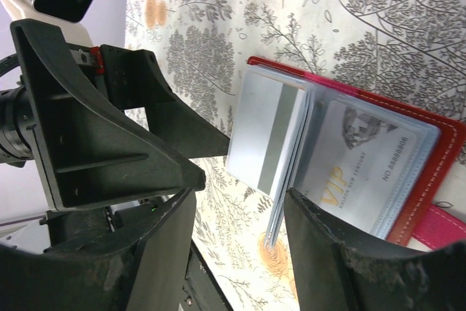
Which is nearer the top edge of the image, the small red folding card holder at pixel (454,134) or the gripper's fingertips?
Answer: The small red folding card holder at pixel (454,134) is closer to the top edge than the gripper's fingertips.
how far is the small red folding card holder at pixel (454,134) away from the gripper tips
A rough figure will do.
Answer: 0.11m from the fingertips.
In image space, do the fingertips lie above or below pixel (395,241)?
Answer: The fingertips appear above pixel (395,241) in the photo.
